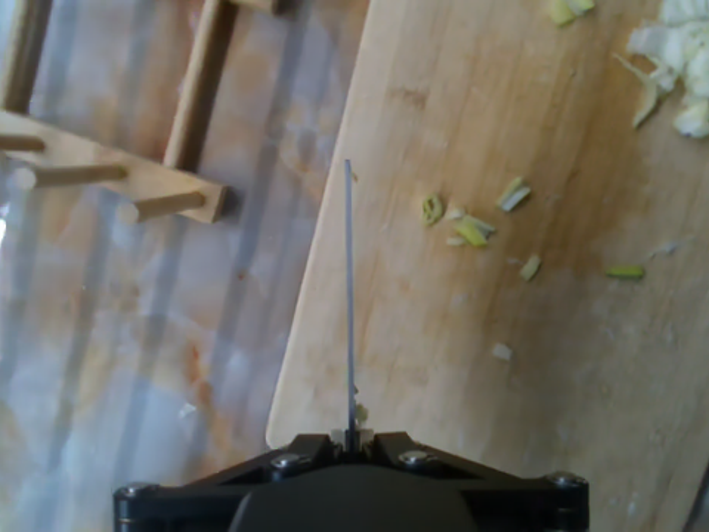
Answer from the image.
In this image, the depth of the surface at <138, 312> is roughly 0.38 m.
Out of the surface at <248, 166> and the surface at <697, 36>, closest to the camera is the surface at <697, 36>.
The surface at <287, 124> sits 0.36 m from the camera.
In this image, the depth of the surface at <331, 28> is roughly 0.35 m.
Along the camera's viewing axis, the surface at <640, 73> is 0.32 m out.
